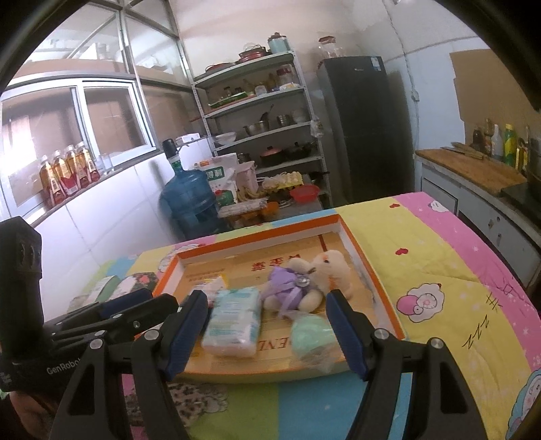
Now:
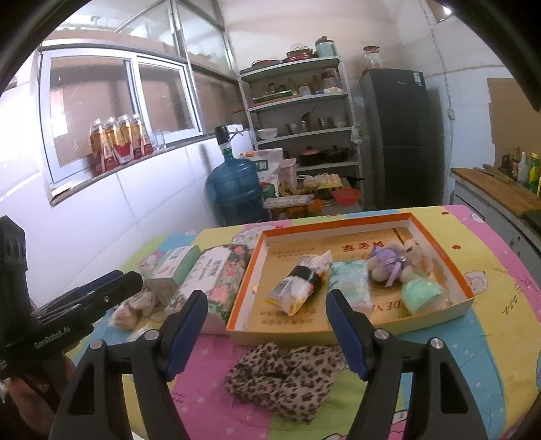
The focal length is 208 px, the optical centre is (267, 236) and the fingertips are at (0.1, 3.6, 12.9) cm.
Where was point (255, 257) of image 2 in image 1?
[162, 284]
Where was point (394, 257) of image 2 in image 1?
[291, 281]
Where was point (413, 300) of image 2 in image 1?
[294, 347]
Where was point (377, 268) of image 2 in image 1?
[270, 296]
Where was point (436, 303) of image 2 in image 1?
[314, 357]
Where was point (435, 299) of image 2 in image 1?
[316, 351]
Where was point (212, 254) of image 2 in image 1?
[123, 284]
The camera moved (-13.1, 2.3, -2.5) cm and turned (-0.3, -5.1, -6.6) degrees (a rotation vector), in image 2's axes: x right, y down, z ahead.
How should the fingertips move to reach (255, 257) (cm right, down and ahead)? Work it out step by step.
Same point in image 1: (162, 284)
Lens distortion: too large to triangulate
Depth by eye ~ 33.9 cm
Right of the camera ~ -2.1 cm
Down from the camera ~ 3.5 cm
From the fingertips = (right, down, depth) - fingertips = (-2.1, 3.5, 33.9) - (0.1, 3.6, 12.9) = (-2.2, -0.1, 21.0) cm
Would closing now pinch that exact spot? no
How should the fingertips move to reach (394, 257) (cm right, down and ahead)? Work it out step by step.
Same point in image 1: (291, 281)
Lens distortion: too large to triangulate
Depth by eye ~ 24.0 cm
Right of the camera ~ 16.9 cm
Down from the camera ~ 2.8 cm
From the fingertips = (right, down, depth) - fingertips = (16.9, 2.8, 24.0) - (0.1, 3.6, 12.9) = (16.8, -0.8, 11.1) cm
Would closing now pinch that exact spot? no
